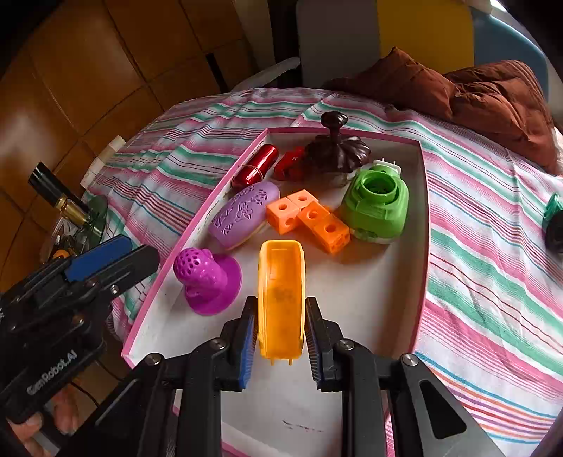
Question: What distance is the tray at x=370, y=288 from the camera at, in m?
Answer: Approx. 0.143 m

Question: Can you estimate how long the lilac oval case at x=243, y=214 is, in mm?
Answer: Approx. 69 mm

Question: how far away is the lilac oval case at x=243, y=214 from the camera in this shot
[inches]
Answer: Approx. 6.9 in

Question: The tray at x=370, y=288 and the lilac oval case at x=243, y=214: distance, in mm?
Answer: Approx. 114 mm

